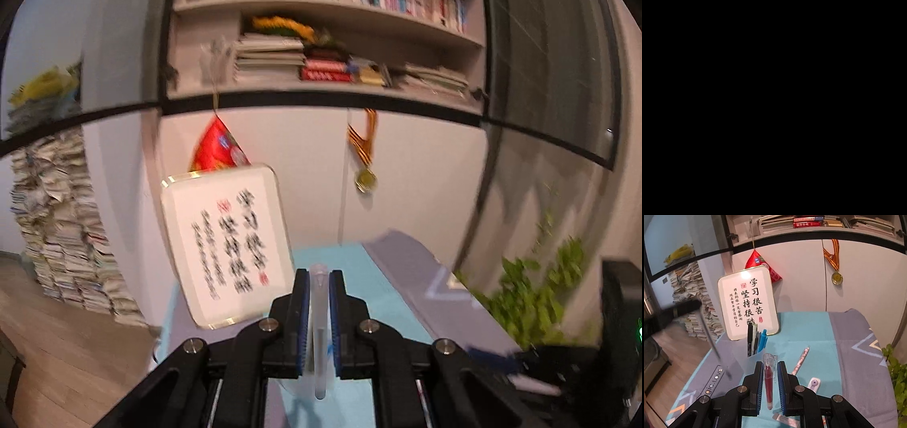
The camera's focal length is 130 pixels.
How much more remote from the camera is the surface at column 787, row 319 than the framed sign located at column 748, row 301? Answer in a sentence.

The surface at column 787, row 319 sits 8.3 cm further back.

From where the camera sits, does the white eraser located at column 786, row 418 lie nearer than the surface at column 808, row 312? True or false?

true

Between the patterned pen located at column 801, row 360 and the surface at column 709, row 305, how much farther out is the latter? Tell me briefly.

Looks like 70.3 cm.

